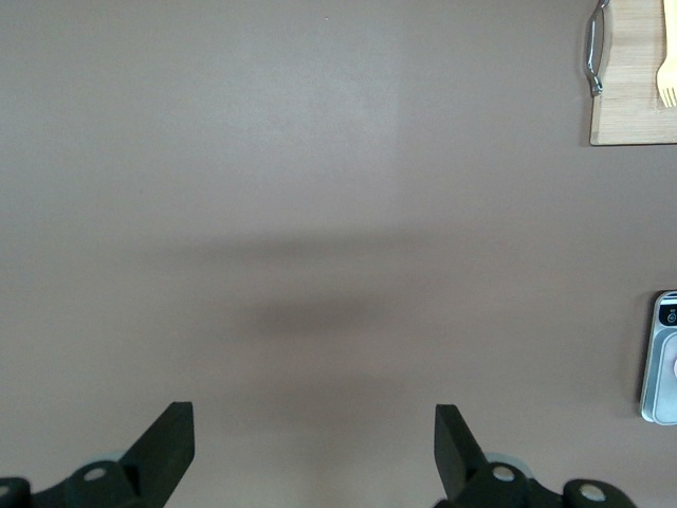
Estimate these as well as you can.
Question: is point 126,486 more distant from the lens than point 432,472
Write 1 for yes and 0 for no.
Answer: 0

Question: Point to the table.
Answer: 313,445

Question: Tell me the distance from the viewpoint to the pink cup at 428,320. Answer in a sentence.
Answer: I can't tell, because I don't see any pink cup.

